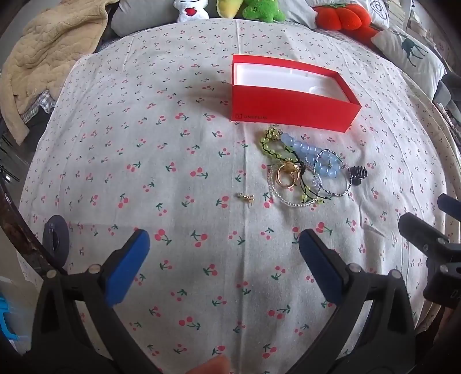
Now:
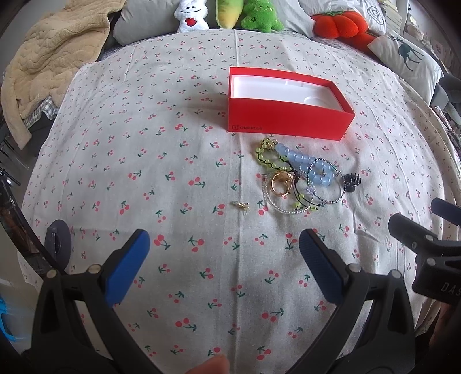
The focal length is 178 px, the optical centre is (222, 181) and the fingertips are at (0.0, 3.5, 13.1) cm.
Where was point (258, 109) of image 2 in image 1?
[263, 97]
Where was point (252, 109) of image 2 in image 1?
[257, 97]
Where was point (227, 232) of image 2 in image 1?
[232, 226]
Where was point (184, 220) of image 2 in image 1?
[186, 213]
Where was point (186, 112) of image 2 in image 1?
[187, 100]
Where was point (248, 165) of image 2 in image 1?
[252, 155]
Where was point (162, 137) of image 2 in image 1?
[162, 126]
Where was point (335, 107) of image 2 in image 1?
[340, 98]
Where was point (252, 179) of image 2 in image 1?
[257, 169]
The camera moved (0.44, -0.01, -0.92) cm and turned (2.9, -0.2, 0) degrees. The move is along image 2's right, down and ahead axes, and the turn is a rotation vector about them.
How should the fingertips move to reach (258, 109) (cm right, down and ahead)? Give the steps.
In image 1: (263, 97)
Lens distortion: too large to triangulate
Estimated depth ≈ 20.1 cm
Right of the camera ≈ 4.3 cm
Down from the camera ≈ -8.7 cm
Offset = (right, down, depth) - fingertips = (4.3, -8.7, 20.1) - (0.0, 3.5, 13.1) = (4.3, -12.2, 7.0) cm
Would the fingertips close on that exact spot? no
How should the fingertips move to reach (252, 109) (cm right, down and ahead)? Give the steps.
In image 1: (257, 97)
Lens distortion: small
Corrected for the turn = (257, 97) rotated by (-2.9, 0.2, 0) degrees = (257, 108)
Shift in x = 257 - 252 = 5 px, too small to triangulate
Estimated depth ≈ 20.2 cm
Right of the camera ≈ 3.6 cm
Down from the camera ≈ -8.7 cm
Offset = (right, down, depth) - fingertips = (3.6, -8.7, 20.2) - (0.0, 3.5, 13.1) = (3.6, -12.2, 7.1) cm
Would the fingertips close on that exact spot? no
